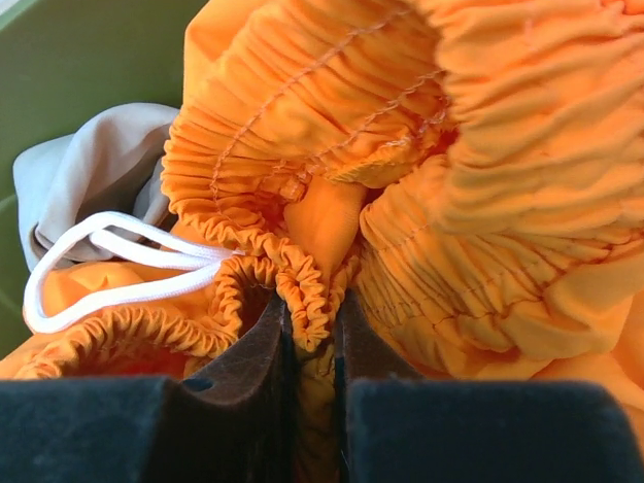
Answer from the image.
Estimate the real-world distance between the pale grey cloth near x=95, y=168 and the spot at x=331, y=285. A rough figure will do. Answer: 0.10 metres
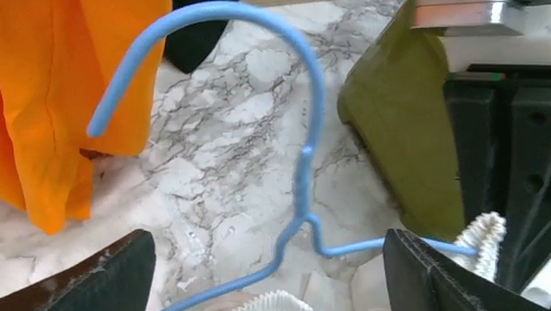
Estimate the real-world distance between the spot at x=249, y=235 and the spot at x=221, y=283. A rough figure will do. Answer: 0.05 metres
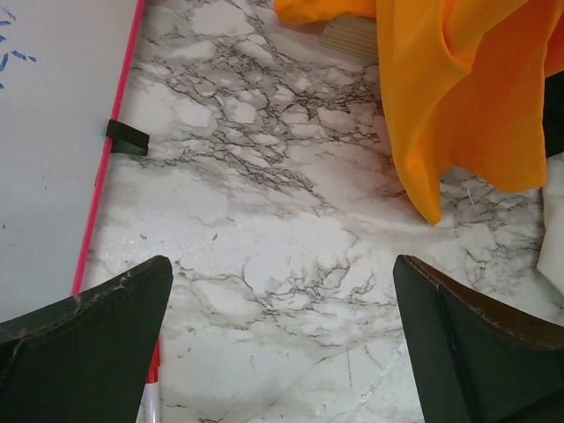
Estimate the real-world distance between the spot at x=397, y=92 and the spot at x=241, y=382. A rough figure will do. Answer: 0.24 metres
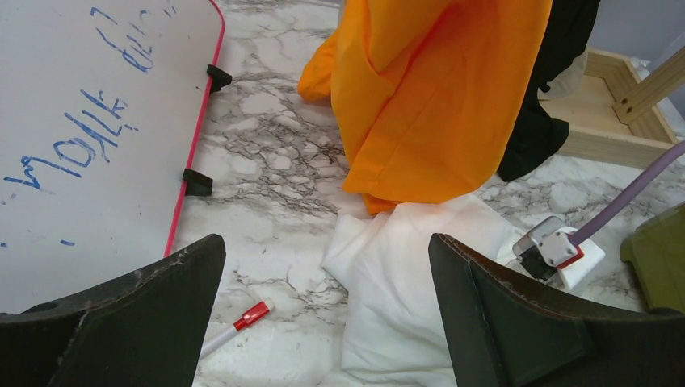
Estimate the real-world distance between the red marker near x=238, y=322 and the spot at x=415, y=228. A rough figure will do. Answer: 0.19 metres
